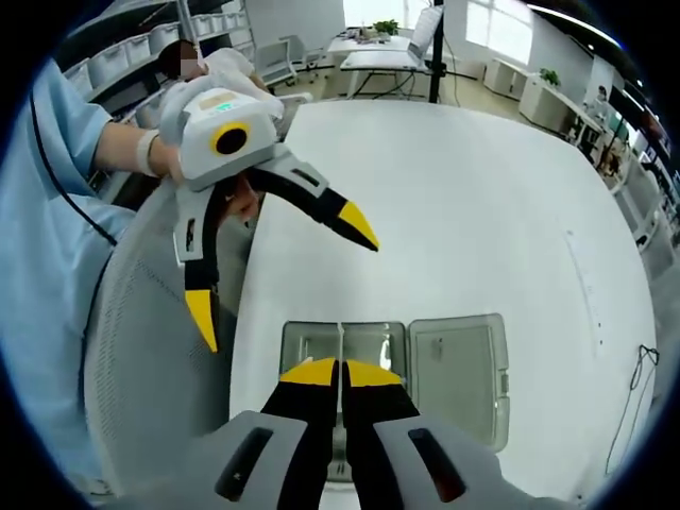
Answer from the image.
Can the camera see the box right now? Write 1 for yes and 0 for no.
1
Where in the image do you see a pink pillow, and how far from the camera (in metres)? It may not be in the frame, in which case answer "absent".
absent
What's the range from the camera to the surface at (452, 114)? Measure in metres.
0.487
